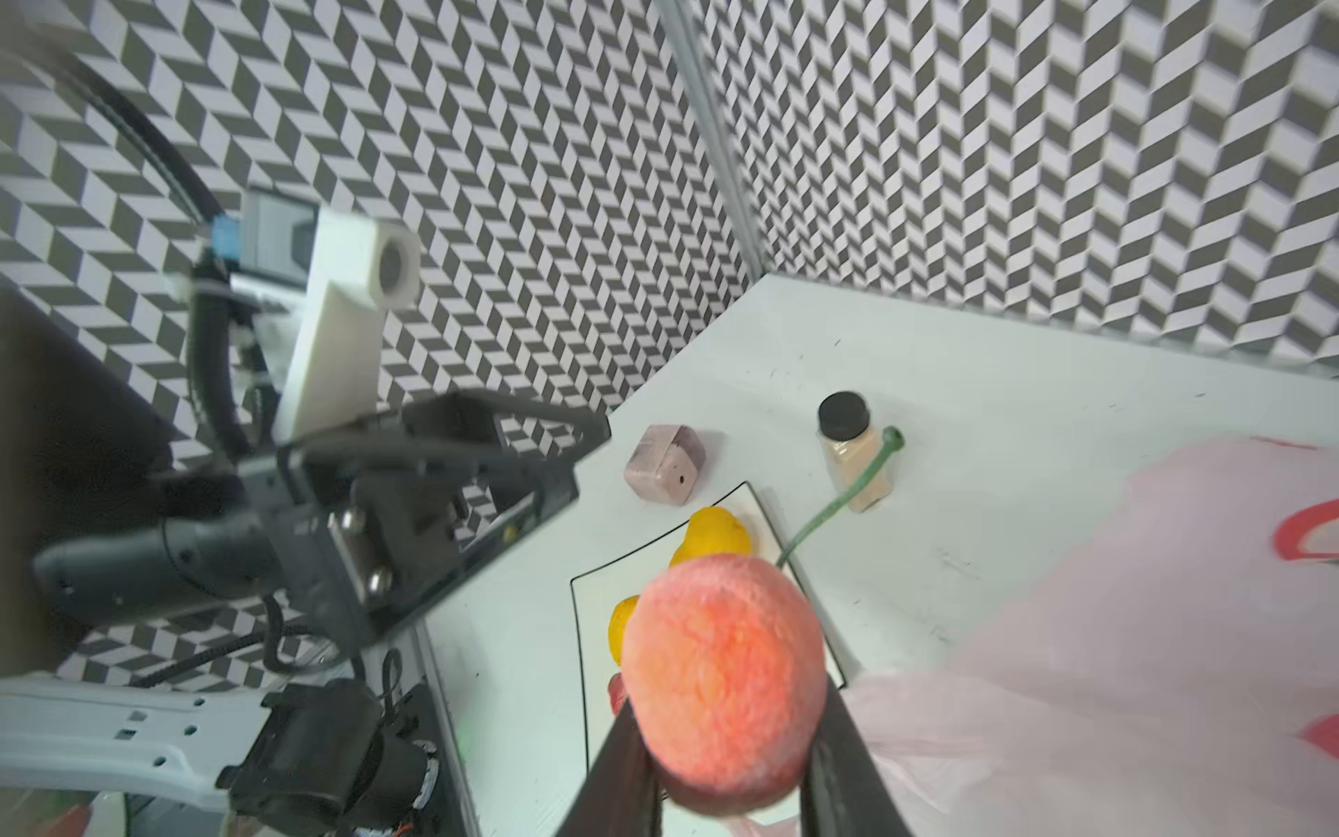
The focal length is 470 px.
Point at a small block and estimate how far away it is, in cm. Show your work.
Position in the image: (664, 464)
Edge pixels: (650, 500), (681, 425)
Size in pixels = √((681 − 650)² + (500 − 425)²) = 81 px
True size ≈ 8.8 cm
Depth = focal length × true size / size in pixels = 470 × 8.8 / 81 = 51.1 cm
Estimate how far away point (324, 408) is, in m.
0.191
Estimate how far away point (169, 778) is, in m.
0.310
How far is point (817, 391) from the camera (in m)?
0.563
